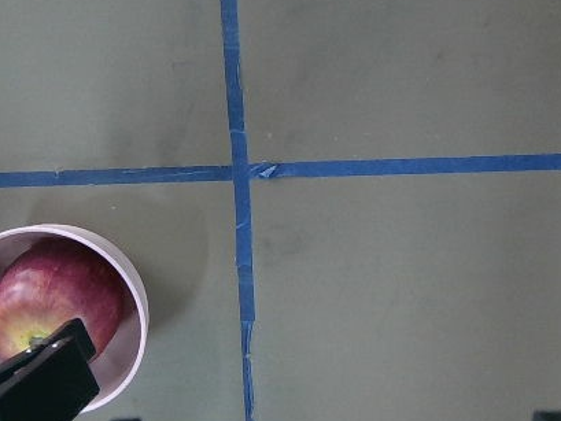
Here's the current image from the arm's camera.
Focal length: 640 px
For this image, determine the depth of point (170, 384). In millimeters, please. 438 mm
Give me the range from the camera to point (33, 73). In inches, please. 15.4 in
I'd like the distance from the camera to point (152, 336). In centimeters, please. 43.0 cm
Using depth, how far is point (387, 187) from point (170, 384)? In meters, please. 0.199 m
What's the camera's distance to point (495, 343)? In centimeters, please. 41.2 cm
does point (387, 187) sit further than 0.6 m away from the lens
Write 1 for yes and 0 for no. 0
